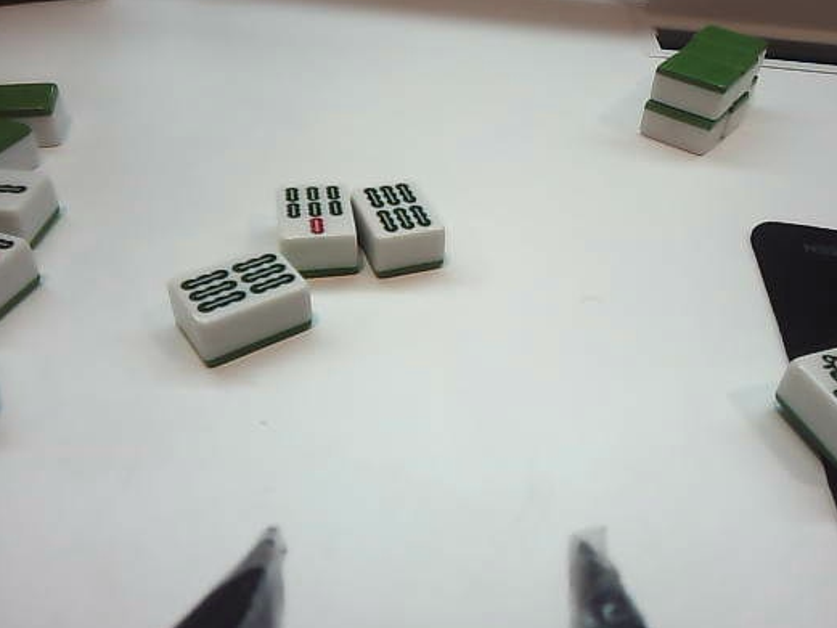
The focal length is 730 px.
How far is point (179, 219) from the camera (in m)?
0.343
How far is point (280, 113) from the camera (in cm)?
43.7
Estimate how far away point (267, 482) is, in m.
0.235
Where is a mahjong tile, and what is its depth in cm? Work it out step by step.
Pixel: (236, 305)
Endpoints: (180, 326), (306, 284)
Size in the image = sqrt((306 - 180)^2 + (326 - 284)^2) = 133 px
Physical size: about 4.7 cm
Depth = focal length * physical size / size in the image = 730 * 4.7 / 133 = 25.8 cm
